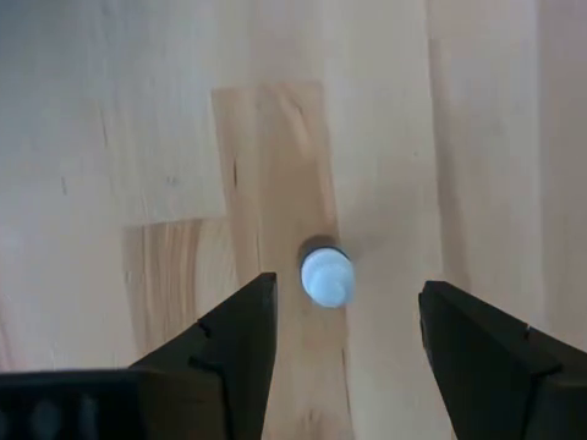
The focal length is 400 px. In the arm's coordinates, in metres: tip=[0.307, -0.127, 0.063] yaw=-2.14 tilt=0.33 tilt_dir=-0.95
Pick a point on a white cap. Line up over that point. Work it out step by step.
White cap: pixel (327, 268)
Spot straight below the gripper: (346, 285)
Offset right in the image ~ -0.005 m
Offset up in the image ~ 0.005 m
Image right, in the arm's axes = (cos(yaw), sin(yaw)) = (cos(-2.14), sin(-2.14)) = (-0.539, -0.842)
Image up, in the arm's axes = (-sin(yaw), cos(yaw)) = (0.842, -0.539)
Move = offset right * image right + offset up * image up = -0.005 * (-0.539, -0.842) + 0.005 * (0.842, -0.539) = (0.007, 0.002) m
Goal = tip + move = (0.307, -0.127) + (0.007, 0.002) = (0.314, -0.125) m
Length of the move = sqrt(0.007**2 + 0.002**2) = 0.007 m
Lined up before the move (within 0.02 m)? 0.007 < 0.02, so yes
